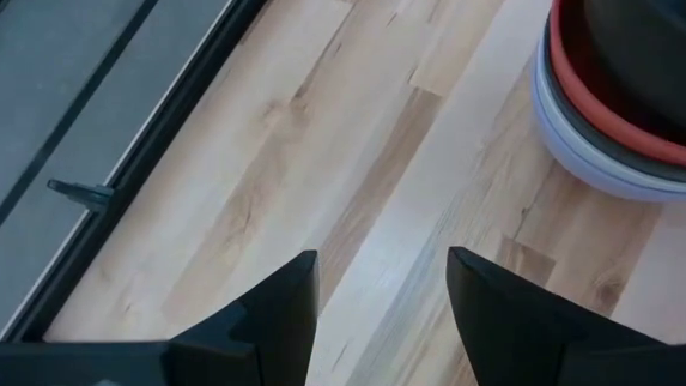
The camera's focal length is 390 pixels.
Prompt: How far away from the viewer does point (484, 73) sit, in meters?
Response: about 0.330 meters

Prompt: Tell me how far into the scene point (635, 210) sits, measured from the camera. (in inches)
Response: about 10.7 inches

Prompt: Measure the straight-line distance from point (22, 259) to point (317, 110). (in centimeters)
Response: about 170.4 centimeters

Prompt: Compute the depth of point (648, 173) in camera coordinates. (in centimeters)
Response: about 18.3 centimeters

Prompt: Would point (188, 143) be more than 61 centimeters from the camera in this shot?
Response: no

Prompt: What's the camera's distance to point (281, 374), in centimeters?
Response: about 6.9 centimeters

